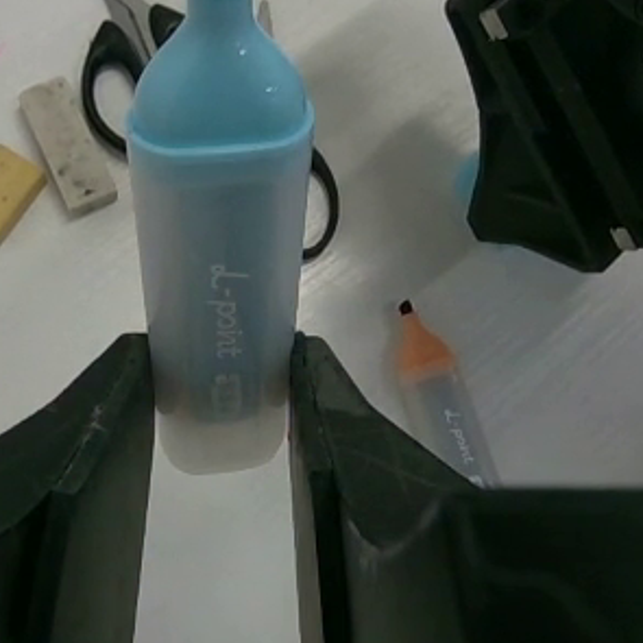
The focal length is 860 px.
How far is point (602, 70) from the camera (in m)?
0.237
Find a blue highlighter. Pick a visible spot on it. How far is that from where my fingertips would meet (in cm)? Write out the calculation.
Where the fingertips would meet: pixel (218, 353), depth ≈ 14.9 cm
Blue highlighter: pixel (219, 162), depth ≈ 10.2 cm
Ahead = object depth − fingertip depth = 10.2 − 14.9 = -4.7 cm
Right of the fingertips ≈ 0.2 cm
Down from the fingertips ≈ -2.8 cm
Straight-line distance = √(ahead² + right² + down²) = √((-4.7)² + 0.2² + (-2.8)²) = 5.5 cm
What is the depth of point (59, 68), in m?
0.350
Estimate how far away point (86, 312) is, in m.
0.326
